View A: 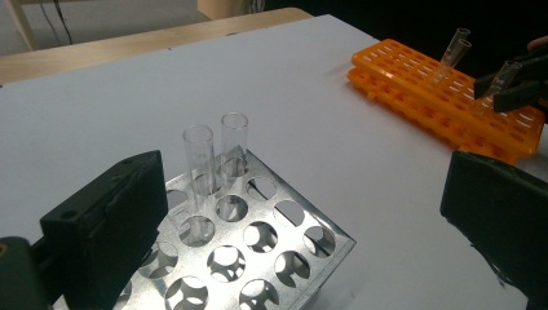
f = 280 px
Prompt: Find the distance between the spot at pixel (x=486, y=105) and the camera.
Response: 352 mm.

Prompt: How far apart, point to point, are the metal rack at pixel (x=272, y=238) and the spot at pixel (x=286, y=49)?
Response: 395 mm.

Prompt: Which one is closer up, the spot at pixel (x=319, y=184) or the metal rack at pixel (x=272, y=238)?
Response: The metal rack at pixel (x=272, y=238).

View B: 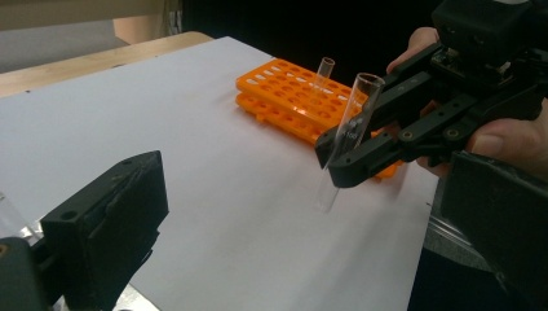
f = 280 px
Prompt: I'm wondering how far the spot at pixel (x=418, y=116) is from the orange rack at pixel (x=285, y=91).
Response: 215 mm.

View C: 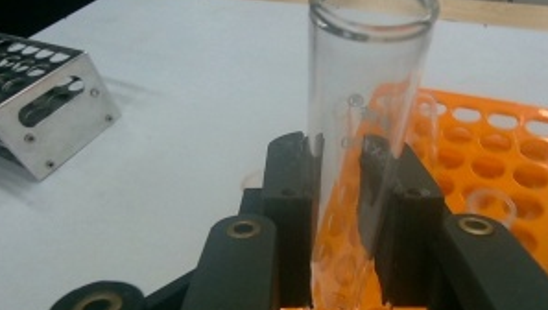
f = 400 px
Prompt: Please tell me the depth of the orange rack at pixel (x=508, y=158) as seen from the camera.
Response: 221 mm.

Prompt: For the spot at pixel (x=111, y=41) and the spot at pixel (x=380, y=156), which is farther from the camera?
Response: The spot at pixel (x=111, y=41).

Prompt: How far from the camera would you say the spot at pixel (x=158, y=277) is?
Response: 270 mm.

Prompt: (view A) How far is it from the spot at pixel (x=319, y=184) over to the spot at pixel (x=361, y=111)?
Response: 155 mm.

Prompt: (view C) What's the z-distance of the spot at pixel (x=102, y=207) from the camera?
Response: 331 mm.

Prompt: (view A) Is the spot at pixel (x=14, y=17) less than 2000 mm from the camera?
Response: Yes.

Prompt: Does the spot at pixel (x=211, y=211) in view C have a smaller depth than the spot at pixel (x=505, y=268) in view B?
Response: No.

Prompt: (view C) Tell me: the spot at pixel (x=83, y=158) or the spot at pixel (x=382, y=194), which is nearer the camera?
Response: The spot at pixel (x=382, y=194).

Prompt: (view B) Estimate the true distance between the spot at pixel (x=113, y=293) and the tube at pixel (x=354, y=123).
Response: 135 mm.

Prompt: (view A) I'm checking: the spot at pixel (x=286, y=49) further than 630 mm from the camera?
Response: No.

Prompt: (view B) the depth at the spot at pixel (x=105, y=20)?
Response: 2176 mm.

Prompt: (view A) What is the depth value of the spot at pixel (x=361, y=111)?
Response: 385 mm.

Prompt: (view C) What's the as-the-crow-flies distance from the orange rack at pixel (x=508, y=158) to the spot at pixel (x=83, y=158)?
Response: 350 mm.

